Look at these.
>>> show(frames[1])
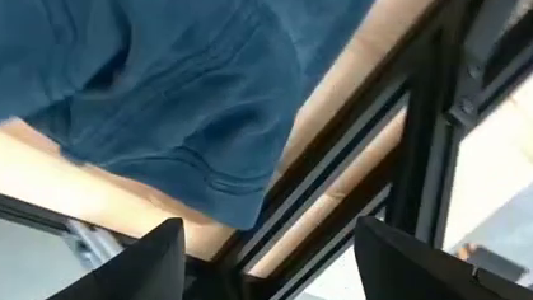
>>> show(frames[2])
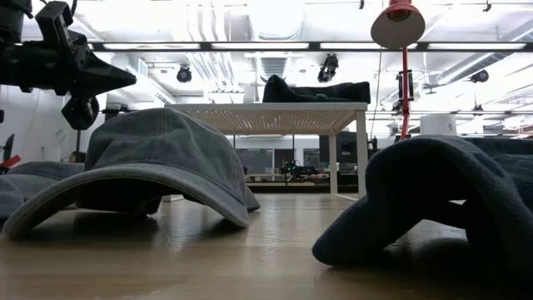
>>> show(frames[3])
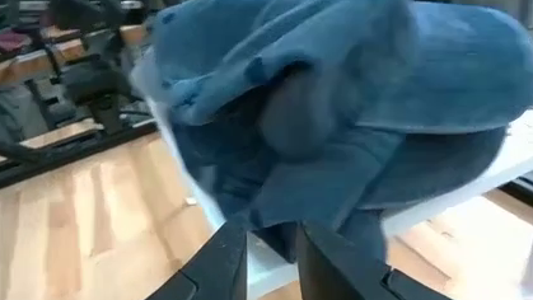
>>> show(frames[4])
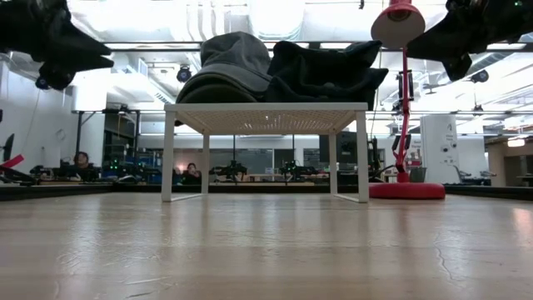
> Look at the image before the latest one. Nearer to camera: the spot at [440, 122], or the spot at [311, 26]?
spot at [311, 26]
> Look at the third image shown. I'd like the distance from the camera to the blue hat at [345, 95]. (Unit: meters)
0.17
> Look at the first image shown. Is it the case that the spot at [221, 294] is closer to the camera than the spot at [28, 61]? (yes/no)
no
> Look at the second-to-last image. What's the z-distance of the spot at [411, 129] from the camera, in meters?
0.18
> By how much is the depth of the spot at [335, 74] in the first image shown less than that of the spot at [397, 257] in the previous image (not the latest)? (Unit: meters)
0.16
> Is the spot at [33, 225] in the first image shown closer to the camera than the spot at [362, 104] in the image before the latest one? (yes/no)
no
